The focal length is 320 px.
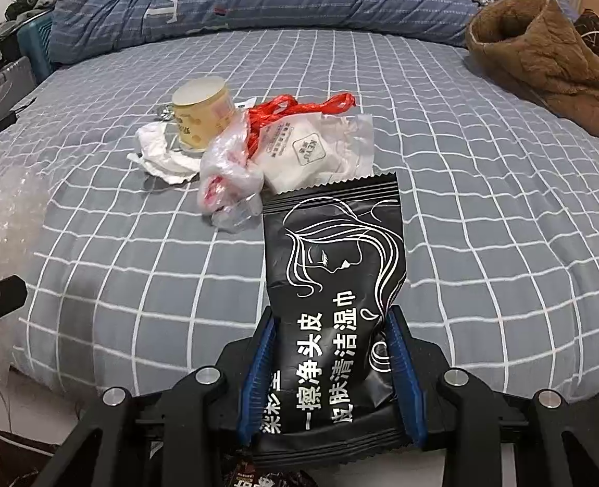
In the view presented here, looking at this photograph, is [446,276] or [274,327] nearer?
[274,327]

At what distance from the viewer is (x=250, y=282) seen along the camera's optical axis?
0.788ft

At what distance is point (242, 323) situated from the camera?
220 mm

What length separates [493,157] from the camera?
350mm

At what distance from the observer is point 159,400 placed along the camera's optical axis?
0.071m

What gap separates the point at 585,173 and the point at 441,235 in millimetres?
299

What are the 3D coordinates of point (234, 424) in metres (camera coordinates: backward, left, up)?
(-0.065, 0.016, -0.041)

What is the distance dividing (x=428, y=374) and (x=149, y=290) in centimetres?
22.6

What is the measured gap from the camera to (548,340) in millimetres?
197

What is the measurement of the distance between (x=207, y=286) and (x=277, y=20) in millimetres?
849

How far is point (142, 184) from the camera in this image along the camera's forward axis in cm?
33.8

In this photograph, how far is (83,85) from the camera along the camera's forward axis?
2.059 feet

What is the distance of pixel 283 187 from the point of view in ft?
0.924

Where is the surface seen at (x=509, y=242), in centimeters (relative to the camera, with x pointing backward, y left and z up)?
(-26.2, -20.1, 0.0)

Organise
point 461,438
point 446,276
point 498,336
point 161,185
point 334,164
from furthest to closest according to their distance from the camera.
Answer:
point 161,185
point 334,164
point 446,276
point 498,336
point 461,438

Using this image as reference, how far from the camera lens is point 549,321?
204mm

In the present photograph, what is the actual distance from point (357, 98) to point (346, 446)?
46.7 cm

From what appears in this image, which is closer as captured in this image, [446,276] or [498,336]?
[498,336]

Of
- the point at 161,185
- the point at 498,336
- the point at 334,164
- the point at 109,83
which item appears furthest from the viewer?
the point at 109,83

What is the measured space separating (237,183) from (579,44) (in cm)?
72.8

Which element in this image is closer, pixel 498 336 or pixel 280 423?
pixel 280 423

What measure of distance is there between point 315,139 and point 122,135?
31.9cm

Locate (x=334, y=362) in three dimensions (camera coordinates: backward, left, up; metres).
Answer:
(-0.100, -0.011, -0.039)
